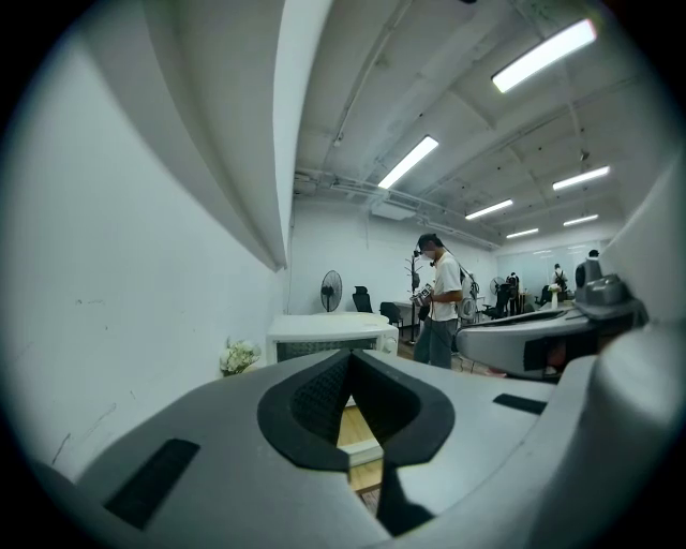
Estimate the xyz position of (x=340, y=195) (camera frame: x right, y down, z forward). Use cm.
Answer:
(-12.4, -175.2, 345.5)

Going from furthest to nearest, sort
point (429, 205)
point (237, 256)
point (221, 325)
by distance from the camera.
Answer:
point (429, 205), point (237, 256), point (221, 325)

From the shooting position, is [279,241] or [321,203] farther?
[321,203]

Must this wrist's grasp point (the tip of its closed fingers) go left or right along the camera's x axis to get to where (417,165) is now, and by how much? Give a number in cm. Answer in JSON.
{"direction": "right", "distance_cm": 131.9}

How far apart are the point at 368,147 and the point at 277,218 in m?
2.213

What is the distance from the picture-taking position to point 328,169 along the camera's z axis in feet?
8.623

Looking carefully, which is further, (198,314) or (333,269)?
(333,269)

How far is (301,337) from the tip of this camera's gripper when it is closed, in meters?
0.362

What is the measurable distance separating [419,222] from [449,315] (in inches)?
129.36

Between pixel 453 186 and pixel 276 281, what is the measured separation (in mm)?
4116

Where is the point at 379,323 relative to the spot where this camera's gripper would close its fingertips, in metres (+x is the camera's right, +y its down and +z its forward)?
(0.121, 0.137, 0.480)

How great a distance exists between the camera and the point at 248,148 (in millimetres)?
301

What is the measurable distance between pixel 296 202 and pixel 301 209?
21.3 centimetres

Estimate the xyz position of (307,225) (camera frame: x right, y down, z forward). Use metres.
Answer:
(-0.818, -1.002, 3.297)

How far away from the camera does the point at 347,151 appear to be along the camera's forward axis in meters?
2.180

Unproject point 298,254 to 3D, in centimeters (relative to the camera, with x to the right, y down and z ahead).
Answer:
(-95.6, -37.1, 318.9)

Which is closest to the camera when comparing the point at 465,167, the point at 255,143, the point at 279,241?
the point at 255,143

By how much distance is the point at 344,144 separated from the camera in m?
2.025

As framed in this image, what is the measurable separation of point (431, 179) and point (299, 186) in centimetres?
272.1

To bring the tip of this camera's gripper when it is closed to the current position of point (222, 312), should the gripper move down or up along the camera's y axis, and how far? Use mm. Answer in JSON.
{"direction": "down", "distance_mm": 81}

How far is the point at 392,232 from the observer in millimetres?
3900

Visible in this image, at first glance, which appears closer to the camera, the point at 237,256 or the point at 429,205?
the point at 237,256

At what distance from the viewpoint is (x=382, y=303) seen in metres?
3.168

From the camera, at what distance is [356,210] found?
3.669 metres

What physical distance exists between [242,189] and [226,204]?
0.084 meters

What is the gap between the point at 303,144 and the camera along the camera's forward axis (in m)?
1.874

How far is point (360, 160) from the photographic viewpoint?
2.375m
